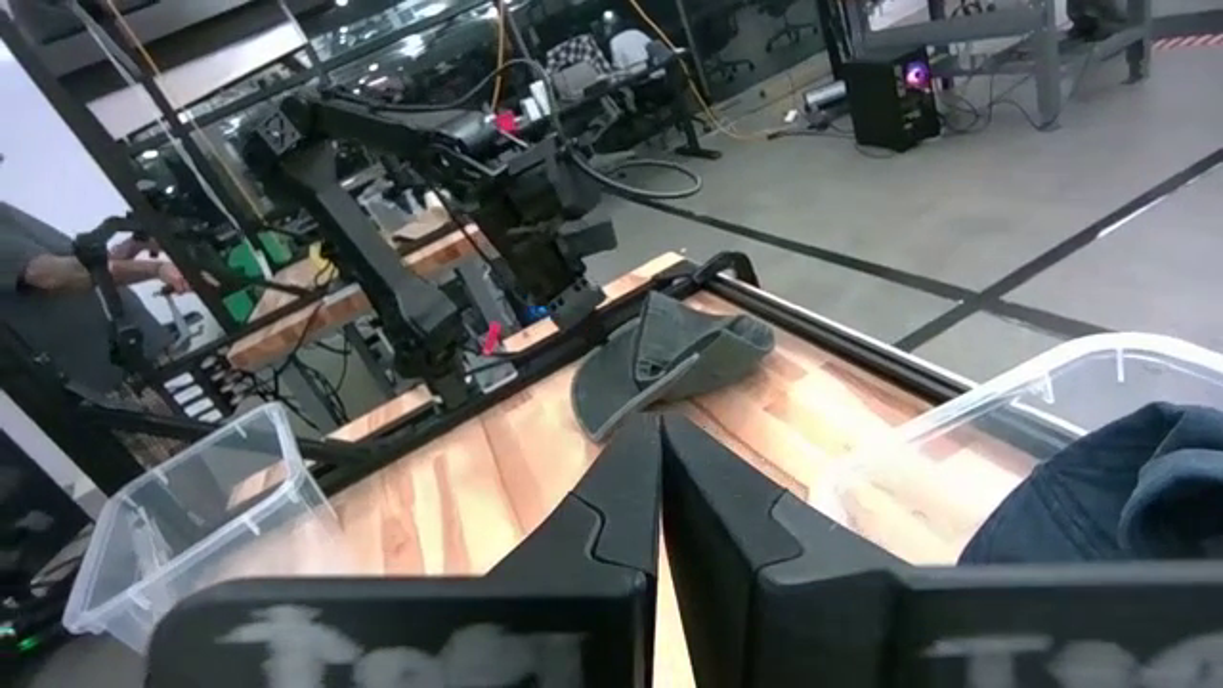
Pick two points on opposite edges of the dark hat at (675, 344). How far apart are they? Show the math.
Actual span ≈ 21.0 cm
Opposite edges: (571, 391), (743, 315)
Apparent span = sqrt((743 - 571)^2 + (391 - 315)^2) = 188 px
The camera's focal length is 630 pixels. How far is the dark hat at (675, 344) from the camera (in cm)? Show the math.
Depth = focal length * actual span / apparent span = 630 * 21.0 / 188 = 70.4 cm
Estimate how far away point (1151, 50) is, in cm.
302.3
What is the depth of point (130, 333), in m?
1.689
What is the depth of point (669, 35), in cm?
469.5
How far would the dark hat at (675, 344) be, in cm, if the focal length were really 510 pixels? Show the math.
Depth = focal length * actual span / apparent span = 510 * 21.0 / 188 = 57.0 cm
